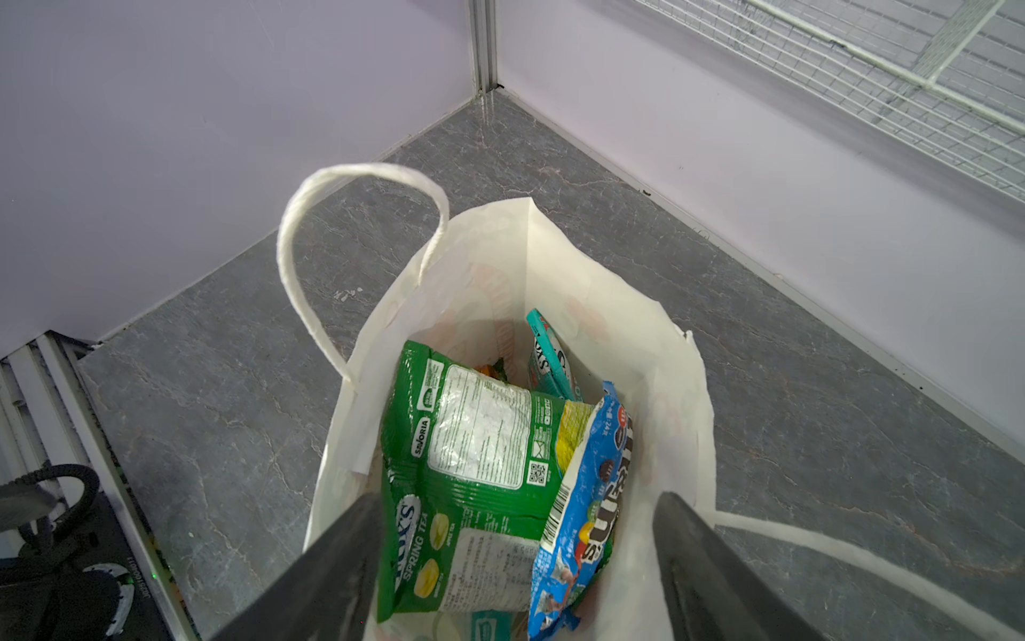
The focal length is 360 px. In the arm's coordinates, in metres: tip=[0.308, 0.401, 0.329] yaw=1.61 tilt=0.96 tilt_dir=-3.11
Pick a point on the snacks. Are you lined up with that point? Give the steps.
Snacks: pixel (476, 444)
Where the gripper would land if lowered straight down: (512, 515)
Gap right in the image ~ -0.021 m
Gap up in the image ~ 0.035 m
Image right, in the arm's axes = (cos(yaw), sin(yaw)) = (cos(1.61), sin(1.61)) = (-0.039, 0.999)
Image up, in the arm's axes = (-sin(yaw), cos(yaw)) = (-0.999, -0.039)
Move = gap right * image right + gap up * image up = -0.021 * (-0.039, 0.999) + 0.035 * (-0.999, -0.039) = (-0.034, -0.022) m
Goal = tip + move = (0.308, 0.401) + (-0.034, -0.022) = (0.274, 0.379) m
Length of the move = sqrt((-0.034)**2 + (-0.022)**2) = 0.040 m
Lined up (within 0.02 m)? 0.040 >= 0.02, so no
